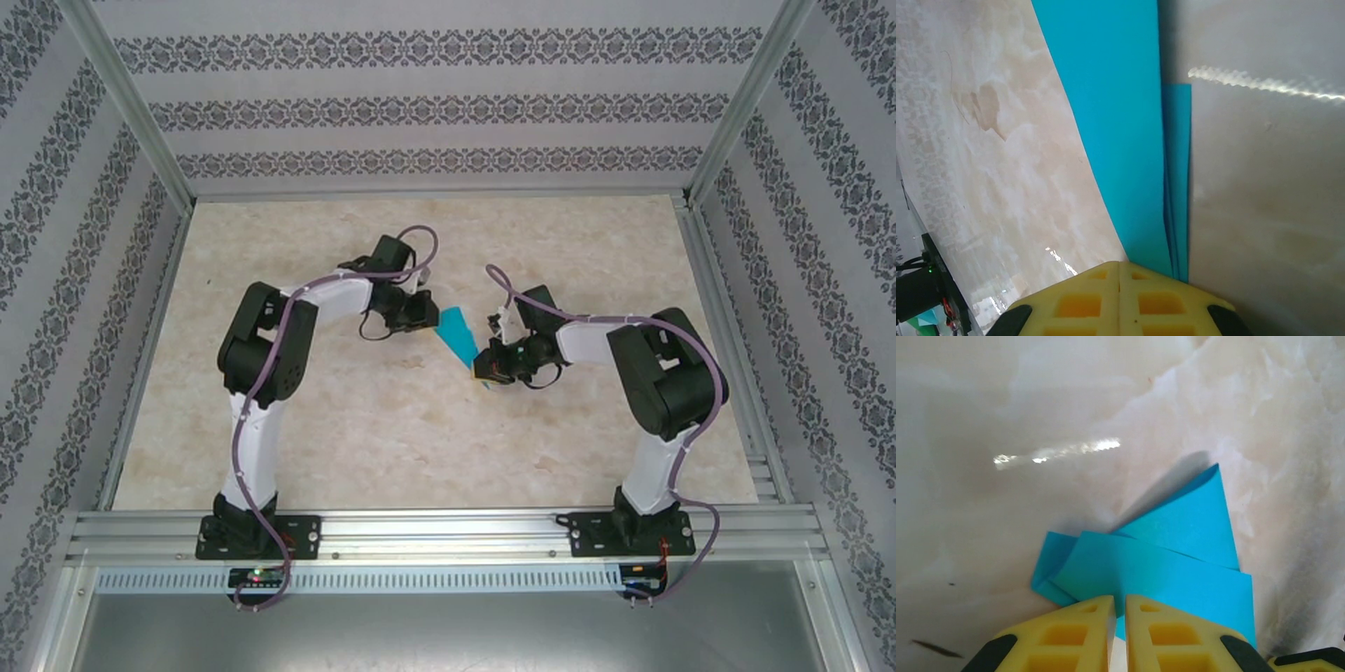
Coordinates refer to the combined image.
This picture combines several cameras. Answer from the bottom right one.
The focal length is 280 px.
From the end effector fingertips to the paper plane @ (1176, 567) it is 2.6 centimeters.
